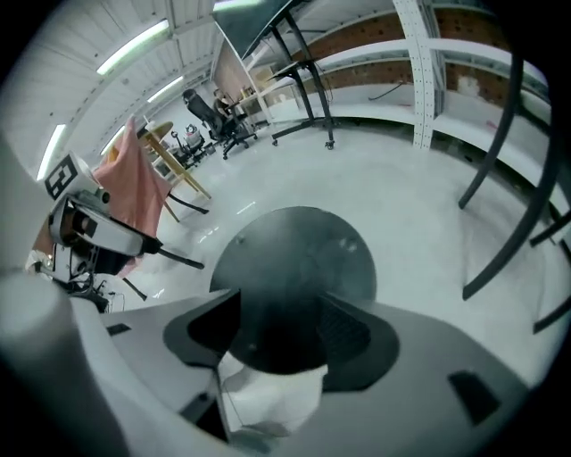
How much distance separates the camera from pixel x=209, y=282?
52.7cm.
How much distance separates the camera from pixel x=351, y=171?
58.9cm.
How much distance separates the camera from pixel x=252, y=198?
79.2cm.
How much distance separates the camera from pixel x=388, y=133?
68.6cm.
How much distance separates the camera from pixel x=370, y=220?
40.6cm.
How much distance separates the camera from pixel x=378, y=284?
29.3cm.
